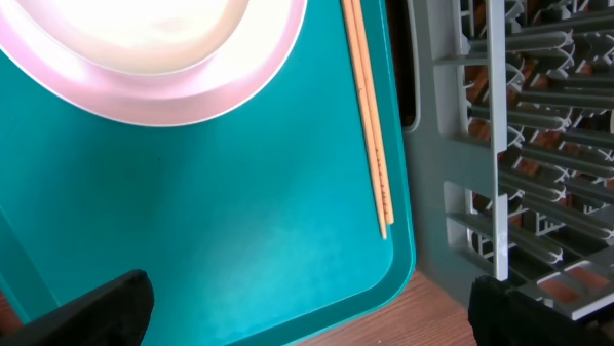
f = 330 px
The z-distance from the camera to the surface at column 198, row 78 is 0.226 meters.
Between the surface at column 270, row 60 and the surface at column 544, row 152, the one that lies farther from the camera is the surface at column 544, row 152.
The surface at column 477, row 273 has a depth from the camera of 0.242 meters.
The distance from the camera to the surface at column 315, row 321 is 0.308 meters.
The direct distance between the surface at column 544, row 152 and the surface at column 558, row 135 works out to 0.052 meters.
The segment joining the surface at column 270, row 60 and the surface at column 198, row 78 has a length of 0.050 meters.
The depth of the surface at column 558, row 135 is 0.321 meters.
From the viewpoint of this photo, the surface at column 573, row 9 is 0.280 meters away.
